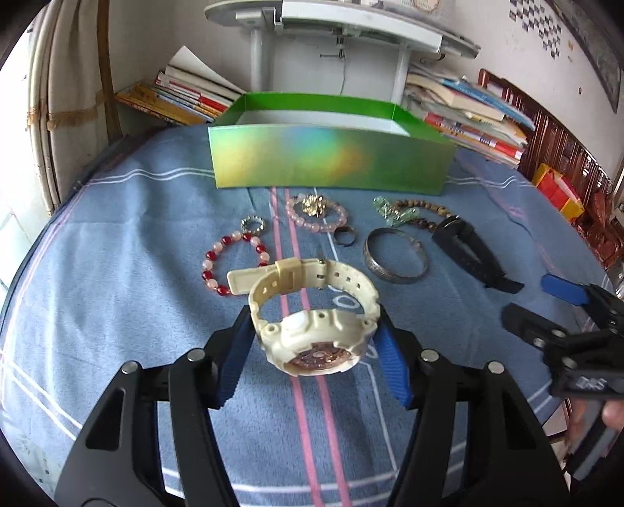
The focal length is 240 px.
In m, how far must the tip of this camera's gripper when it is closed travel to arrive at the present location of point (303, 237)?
0.087

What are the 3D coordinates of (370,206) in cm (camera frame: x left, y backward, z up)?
(-6.2, -24.5, 4.3)

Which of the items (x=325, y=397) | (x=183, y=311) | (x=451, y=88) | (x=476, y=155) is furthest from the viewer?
(x=476, y=155)

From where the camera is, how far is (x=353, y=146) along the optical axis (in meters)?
0.224

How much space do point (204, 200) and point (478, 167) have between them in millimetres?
480

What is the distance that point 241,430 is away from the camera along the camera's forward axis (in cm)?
9.7

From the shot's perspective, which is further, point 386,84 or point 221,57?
point 386,84

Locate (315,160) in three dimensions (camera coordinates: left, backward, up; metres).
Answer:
(-0.004, -0.235, 0.089)

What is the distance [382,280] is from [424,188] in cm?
15.6

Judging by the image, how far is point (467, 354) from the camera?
13.4 cm

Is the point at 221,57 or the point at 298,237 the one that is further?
the point at 221,57

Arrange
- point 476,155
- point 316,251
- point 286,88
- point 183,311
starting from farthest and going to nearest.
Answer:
point 286,88 > point 476,155 > point 316,251 > point 183,311

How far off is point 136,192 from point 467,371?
34.4 cm

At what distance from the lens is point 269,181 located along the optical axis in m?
0.249

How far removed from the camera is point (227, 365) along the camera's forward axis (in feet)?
0.238

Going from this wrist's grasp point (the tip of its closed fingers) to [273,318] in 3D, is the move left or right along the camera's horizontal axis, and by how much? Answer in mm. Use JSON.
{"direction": "left", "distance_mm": 25}

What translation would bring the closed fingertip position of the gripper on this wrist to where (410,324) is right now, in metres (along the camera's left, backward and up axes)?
(-0.069, -0.022, -0.019)

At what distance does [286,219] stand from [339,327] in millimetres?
150

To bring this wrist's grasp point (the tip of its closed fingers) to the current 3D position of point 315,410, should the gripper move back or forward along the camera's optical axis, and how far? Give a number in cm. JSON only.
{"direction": "back", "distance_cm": 2.0}

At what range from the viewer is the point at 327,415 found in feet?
0.355

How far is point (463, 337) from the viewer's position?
0.144 metres

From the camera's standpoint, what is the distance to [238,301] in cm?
15.6

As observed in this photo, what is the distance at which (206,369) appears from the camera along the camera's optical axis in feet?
0.223

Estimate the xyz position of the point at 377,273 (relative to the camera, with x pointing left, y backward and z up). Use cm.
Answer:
(-5.0, -17.9, -2.0)

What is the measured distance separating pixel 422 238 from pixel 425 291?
0.065m

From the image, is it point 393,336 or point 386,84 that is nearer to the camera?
point 393,336

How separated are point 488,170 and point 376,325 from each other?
47.3 cm
